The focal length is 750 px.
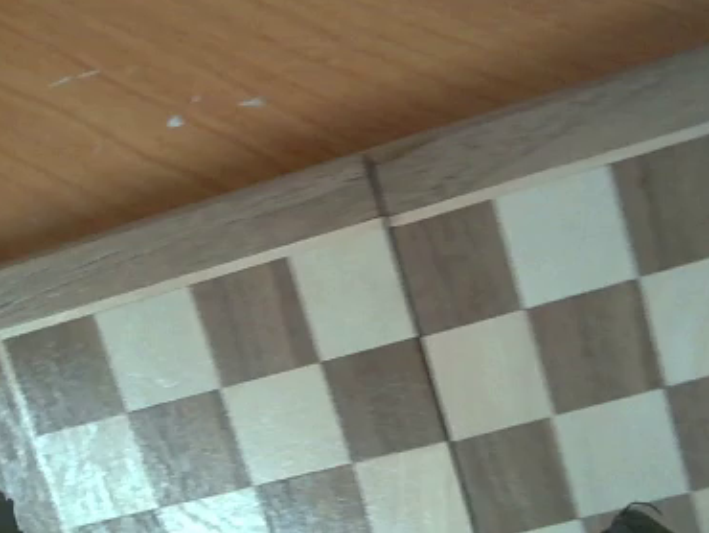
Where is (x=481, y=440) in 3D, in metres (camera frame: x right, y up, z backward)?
(0.035, -0.048, -0.209)

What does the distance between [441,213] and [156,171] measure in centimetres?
9.1

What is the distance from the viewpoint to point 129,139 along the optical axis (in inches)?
9.01

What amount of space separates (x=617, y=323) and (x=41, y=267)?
16.0 centimetres

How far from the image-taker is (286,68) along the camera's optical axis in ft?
0.732

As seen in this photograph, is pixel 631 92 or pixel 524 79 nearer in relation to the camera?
pixel 631 92

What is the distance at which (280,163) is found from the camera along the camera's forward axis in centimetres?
22.7

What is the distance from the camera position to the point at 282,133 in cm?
22.6

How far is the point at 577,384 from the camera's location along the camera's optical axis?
0.672ft

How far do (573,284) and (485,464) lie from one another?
5.5 centimetres

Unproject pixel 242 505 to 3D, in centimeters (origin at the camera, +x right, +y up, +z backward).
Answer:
(-3.3, -7.0, -21.7)

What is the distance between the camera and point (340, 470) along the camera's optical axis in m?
0.213

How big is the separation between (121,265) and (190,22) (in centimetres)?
7.6

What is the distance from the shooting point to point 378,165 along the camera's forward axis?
0.200 metres

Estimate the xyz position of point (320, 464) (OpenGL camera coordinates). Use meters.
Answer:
(-0.010, -0.057, -0.213)

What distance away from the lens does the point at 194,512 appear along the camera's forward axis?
0.218 meters

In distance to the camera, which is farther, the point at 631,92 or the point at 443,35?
the point at 443,35

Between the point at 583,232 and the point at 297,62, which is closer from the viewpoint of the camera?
the point at 583,232

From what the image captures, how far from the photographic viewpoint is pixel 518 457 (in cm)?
20.9

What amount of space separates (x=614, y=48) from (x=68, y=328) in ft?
0.574
